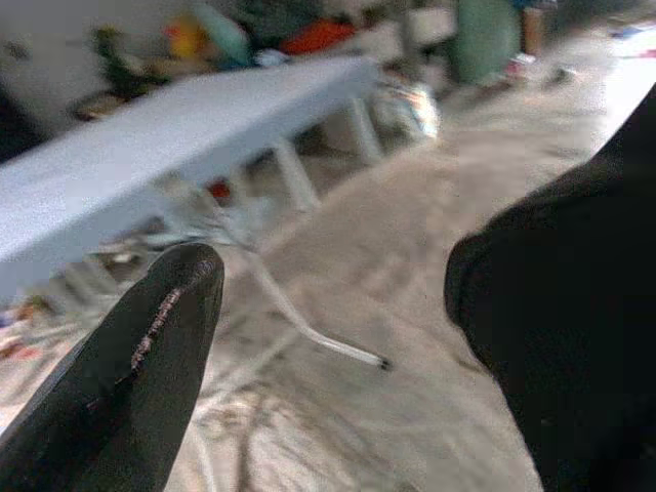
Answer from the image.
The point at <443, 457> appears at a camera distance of eight hundred twenty-nine millimetres.
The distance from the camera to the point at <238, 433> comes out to one thousand twenty-three millimetres.
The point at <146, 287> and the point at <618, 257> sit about eighty-six millimetres from each other.
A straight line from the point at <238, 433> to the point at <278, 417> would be one hundred six millimetres long.
